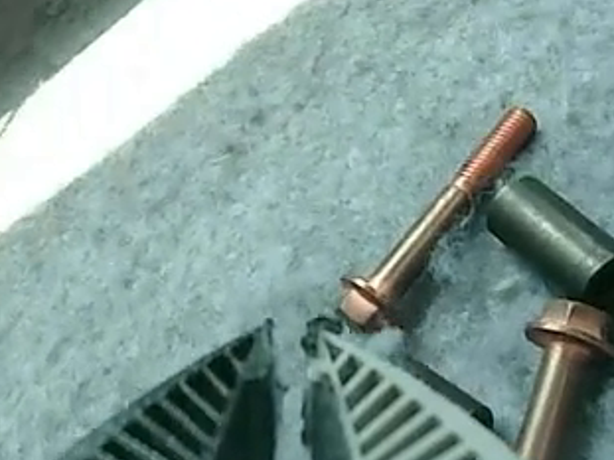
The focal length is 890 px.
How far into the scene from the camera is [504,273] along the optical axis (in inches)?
8.86

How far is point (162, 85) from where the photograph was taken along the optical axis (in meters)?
0.333

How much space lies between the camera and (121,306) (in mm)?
284

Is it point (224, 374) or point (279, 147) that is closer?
point (224, 374)

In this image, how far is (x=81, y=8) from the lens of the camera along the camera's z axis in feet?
1.272

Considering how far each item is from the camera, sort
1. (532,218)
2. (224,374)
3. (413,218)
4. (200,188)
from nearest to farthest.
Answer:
(224,374)
(532,218)
(413,218)
(200,188)

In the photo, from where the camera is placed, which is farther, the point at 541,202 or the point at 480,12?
the point at 480,12

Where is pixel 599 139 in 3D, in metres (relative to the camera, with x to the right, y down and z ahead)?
(0.076, -0.024, 0.232)

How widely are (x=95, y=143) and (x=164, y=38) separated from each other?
0.165ft

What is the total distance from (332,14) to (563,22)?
3.32 inches

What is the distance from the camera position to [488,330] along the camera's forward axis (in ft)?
0.721

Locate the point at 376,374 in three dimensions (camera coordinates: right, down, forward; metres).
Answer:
(0.009, 0.018, 0.111)

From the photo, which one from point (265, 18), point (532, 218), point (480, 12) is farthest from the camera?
point (265, 18)

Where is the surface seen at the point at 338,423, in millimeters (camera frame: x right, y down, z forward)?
(4, 23, 105)

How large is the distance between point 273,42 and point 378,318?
0.131 m

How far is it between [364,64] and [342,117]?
0.83 inches

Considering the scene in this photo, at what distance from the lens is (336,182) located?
26.8 centimetres

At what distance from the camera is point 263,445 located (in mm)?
122

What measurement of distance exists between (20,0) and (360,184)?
0.235 metres

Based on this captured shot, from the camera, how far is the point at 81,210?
0.318 meters

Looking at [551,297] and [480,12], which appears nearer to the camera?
[551,297]

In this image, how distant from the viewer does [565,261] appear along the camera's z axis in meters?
0.204

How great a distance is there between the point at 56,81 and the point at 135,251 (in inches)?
4.42
